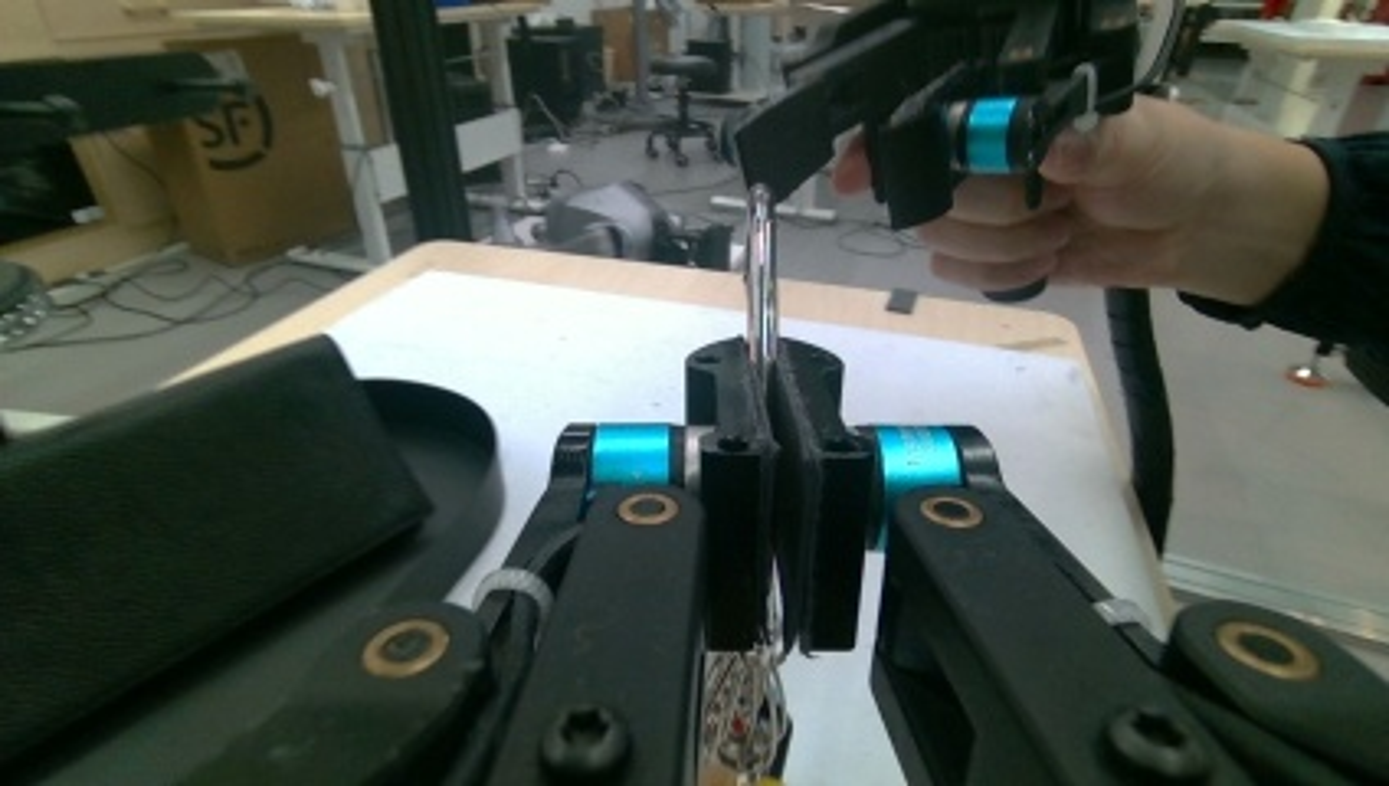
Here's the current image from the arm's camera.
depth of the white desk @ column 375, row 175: 77.6 inches
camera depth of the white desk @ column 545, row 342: 19.0 inches
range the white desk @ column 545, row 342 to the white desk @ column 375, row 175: 70.0 inches
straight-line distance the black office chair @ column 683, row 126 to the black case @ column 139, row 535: 132.8 inches
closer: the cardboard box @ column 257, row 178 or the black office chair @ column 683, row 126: the cardboard box
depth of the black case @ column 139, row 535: 10.0 inches
